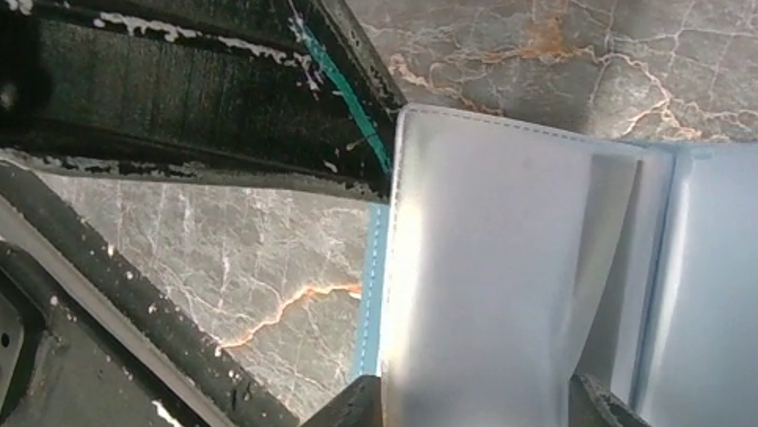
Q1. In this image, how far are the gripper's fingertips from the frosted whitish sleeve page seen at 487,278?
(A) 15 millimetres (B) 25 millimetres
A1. (B) 25 millimetres

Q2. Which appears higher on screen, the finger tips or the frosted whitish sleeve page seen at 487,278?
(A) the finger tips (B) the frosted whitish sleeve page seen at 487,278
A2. (B) the frosted whitish sleeve page seen at 487,278

